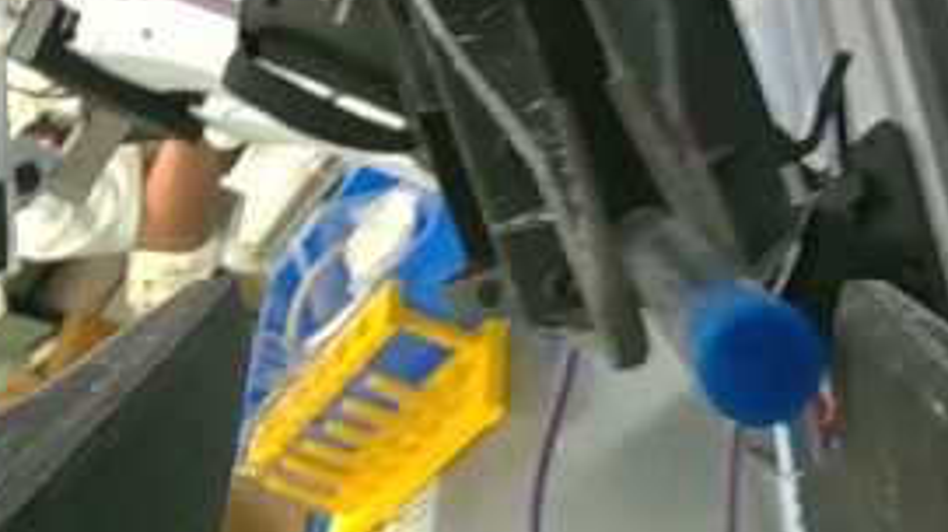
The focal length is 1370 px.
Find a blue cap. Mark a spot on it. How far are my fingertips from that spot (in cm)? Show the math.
Where the fingertips would meet: pixel (542, 307), depth ≈ 14.9 cm
Blue cap: pixel (750, 355), depth ≈ 14.4 cm
Ahead = object depth - fingertip depth = 14.4 - 14.9 = -0.5 cm
Right of the fingertips ≈ 2.2 cm
Down from the fingertips ≈ 0.4 cm
Distance = √(ahead² + right² + down²) = √((-0.5)² + 2.2² + 0.4²) = 2.3 cm
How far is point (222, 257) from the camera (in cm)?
149.7
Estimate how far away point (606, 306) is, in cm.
21.3
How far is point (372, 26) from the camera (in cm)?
36.2
